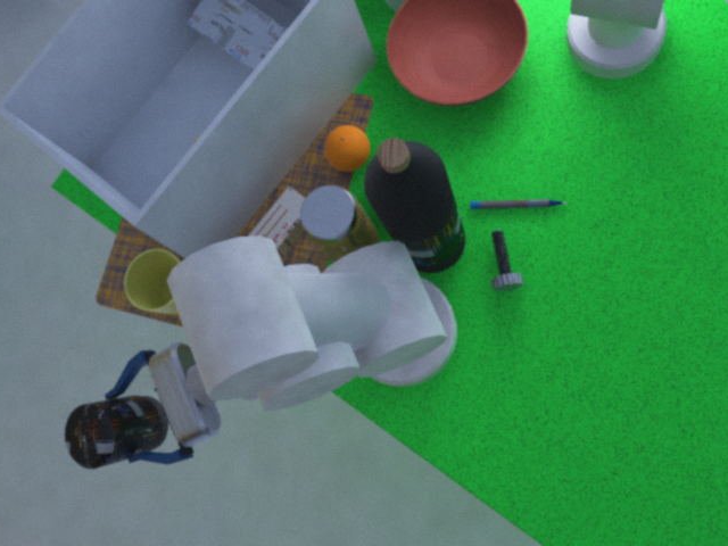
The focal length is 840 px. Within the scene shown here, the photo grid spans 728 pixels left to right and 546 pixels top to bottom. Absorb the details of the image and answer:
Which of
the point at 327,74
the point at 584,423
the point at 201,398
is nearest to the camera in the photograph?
the point at 201,398

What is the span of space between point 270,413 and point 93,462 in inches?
35.47

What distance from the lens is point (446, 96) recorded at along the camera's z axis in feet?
3.70

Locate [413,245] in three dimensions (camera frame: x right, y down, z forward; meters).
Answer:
(0.057, -0.032, 0.958)

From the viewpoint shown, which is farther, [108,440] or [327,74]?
[327,74]

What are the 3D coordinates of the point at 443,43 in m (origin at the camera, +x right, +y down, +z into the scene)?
(0.109, -0.317, 1.157)

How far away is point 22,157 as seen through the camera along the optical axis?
2077mm

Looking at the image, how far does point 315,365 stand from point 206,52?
0.63 meters

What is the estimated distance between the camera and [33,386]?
192.1cm

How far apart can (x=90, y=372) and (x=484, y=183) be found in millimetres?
1172

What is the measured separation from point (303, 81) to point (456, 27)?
25.3 centimetres

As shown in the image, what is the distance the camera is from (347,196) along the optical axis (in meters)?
0.99

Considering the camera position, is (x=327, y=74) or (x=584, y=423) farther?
(x=327, y=74)

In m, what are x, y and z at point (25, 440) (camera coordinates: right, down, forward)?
(-0.775, 0.384, 1.892)

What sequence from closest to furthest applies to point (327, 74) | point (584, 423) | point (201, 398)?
point (201, 398) → point (584, 423) → point (327, 74)

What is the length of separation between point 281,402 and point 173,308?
0.981ft

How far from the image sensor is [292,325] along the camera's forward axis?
0.73 metres

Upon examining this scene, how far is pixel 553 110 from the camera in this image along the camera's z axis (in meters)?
1.11

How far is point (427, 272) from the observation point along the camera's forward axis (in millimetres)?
1085

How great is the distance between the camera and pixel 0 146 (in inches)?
82.61

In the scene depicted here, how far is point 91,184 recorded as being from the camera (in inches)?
38.04

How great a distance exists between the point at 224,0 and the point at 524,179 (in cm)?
48.0
